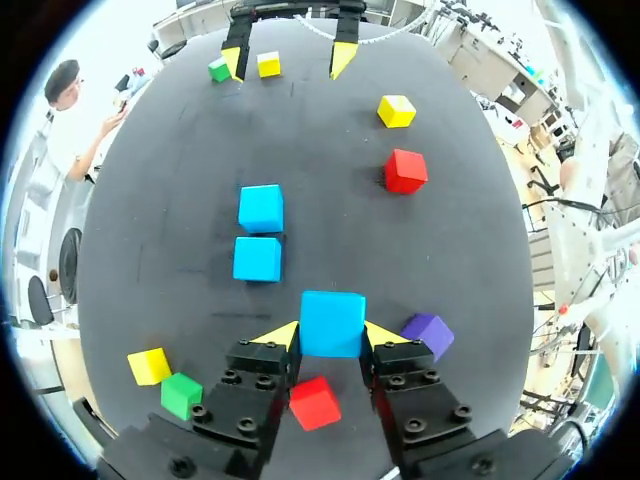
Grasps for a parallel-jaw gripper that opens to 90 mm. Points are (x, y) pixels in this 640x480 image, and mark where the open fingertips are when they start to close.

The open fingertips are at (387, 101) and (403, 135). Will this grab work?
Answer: Yes

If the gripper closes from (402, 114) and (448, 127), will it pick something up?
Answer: No

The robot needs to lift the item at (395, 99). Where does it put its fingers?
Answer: [[373, 98], [414, 137]]

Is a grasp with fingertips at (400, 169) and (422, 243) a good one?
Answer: No

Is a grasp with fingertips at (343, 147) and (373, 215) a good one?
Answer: No

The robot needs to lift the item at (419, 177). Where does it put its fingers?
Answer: [[385, 153], [417, 203]]

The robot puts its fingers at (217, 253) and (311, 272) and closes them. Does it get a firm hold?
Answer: Yes

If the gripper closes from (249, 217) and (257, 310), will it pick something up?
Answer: No

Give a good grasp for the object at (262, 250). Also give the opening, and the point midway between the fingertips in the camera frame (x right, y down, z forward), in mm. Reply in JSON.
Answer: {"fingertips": [[231, 261], [294, 263]], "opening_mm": 53, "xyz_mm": [-55, 14, 162]}

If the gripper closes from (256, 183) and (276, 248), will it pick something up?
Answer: No

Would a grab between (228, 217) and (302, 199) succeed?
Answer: Yes

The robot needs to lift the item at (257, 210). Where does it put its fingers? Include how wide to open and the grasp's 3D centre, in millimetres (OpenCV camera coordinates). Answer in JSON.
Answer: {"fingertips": [[235, 216], [295, 213]], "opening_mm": 53, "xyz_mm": [-55, -25, 171]}

